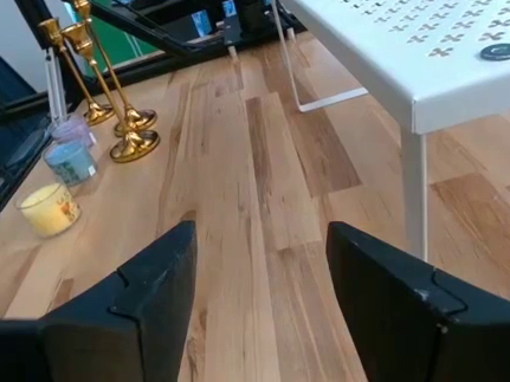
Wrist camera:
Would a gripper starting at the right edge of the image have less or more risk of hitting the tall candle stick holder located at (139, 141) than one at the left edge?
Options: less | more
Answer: less
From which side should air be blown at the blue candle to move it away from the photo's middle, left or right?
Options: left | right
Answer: right
